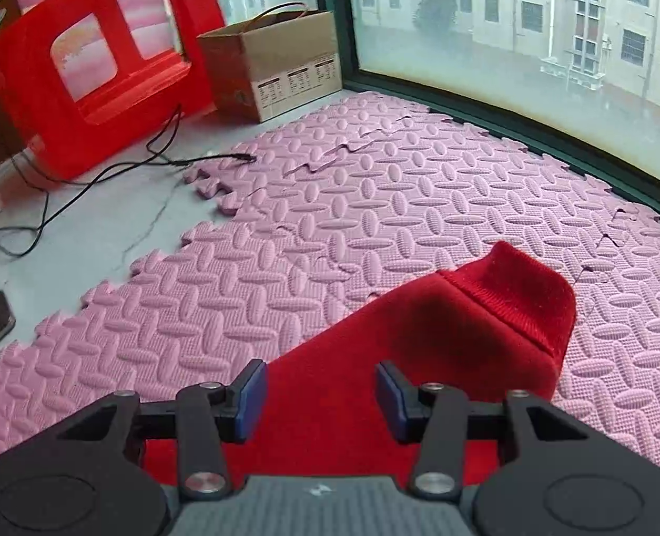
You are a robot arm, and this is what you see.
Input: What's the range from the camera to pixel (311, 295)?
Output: 27.8 centimeters.
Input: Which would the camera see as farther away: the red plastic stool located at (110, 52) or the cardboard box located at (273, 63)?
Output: The red plastic stool.
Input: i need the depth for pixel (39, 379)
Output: 23.7 centimeters.
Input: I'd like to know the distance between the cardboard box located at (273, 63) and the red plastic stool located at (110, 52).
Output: 52.1 centimeters.
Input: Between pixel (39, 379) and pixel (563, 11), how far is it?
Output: 62.9 centimeters.
